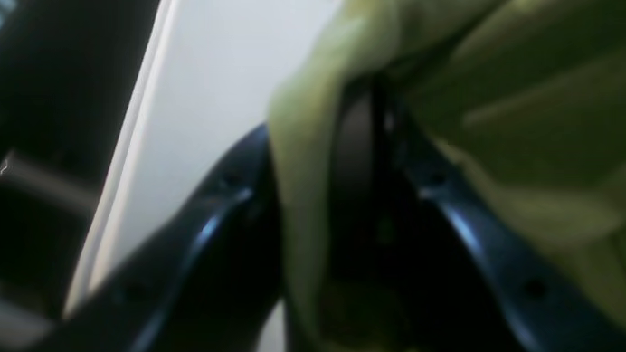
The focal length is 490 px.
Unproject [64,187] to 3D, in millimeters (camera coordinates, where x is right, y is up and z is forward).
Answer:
(-443, -18, 915)

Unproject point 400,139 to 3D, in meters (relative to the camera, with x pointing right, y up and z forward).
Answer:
(0.017, 0.007, 0.096)

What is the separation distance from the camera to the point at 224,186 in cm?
8.8

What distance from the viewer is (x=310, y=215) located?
0.096 meters

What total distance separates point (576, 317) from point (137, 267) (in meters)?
0.057

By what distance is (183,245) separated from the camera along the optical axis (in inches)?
2.88

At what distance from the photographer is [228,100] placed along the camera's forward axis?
17.21 inches

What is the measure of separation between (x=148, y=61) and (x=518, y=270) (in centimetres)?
38.1

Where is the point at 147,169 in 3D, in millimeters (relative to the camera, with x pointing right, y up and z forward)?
(-106, 5, 323)

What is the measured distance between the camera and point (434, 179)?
0.281 feet

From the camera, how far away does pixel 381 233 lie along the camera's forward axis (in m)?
0.100

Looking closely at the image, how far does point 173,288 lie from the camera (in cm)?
6.6

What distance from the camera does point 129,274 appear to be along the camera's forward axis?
0.069 metres

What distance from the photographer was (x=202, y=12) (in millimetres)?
477
